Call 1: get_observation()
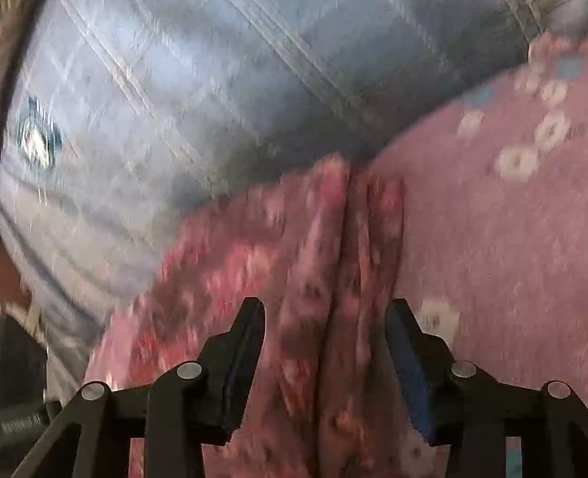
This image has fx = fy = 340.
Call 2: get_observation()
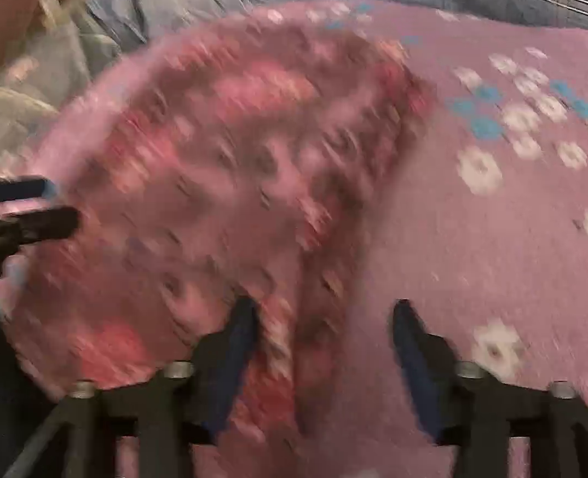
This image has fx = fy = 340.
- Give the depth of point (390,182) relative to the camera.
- 15.6 cm.
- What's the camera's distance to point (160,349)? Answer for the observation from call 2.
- 11.8 cm.
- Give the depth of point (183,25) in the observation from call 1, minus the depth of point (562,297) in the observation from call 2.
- 13.3 cm.
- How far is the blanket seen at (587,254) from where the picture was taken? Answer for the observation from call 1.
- 8.5 cm.
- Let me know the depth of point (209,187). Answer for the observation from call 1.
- 33.1 cm.
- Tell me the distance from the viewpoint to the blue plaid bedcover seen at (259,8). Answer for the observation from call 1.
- 20.9 cm.
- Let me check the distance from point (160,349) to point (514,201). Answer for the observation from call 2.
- 16.5 cm.
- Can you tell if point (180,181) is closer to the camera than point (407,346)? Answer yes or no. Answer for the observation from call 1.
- No.
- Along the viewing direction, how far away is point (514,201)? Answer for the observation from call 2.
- 13.0 cm.
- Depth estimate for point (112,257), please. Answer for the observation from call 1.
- 47.0 cm.
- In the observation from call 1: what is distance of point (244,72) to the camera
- 24.5 cm.
